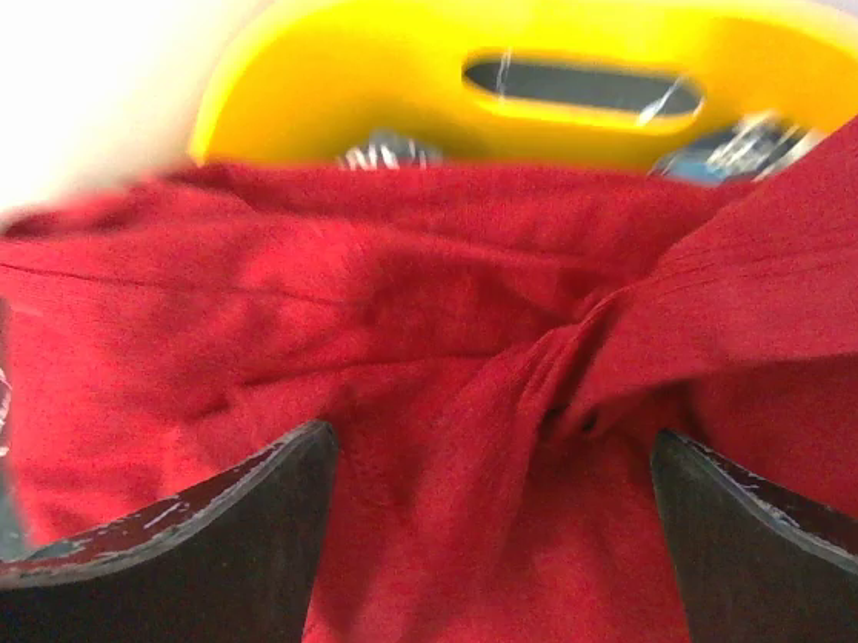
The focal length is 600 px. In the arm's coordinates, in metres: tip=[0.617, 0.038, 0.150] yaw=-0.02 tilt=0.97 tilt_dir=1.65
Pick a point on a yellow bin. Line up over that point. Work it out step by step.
Yellow bin: pixel (585, 37)
Spot straight below the gripper: (491, 444)
Offset right in the image ≈ 0.025 m
Offset up in the image ≈ 0.119 m
Image right, in the arm's axes = (cos(yaw), sin(yaw)) = (cos(-0.02), sin(-0.02)) = (1.000, -0.020)
Image up, in the arm's axes = (-sin(yaw), cos(yaw)) = (0.020, 1.000)
Move = offset right × image right + offset up × image up = 0.025 × (1.000, -0.020) + 0.119 × (0.020, 1.000) = (0.027, 0.118) m
New position = tip + move = (0.617, 0.038) + (0.027, 0.118) = (0.644, 0.156) m
Length of the move = √(0.027² + 0.118²) = 0.121 m
Already lined up (within 0.02 m)? 0.121 ≥ 0.02, so no
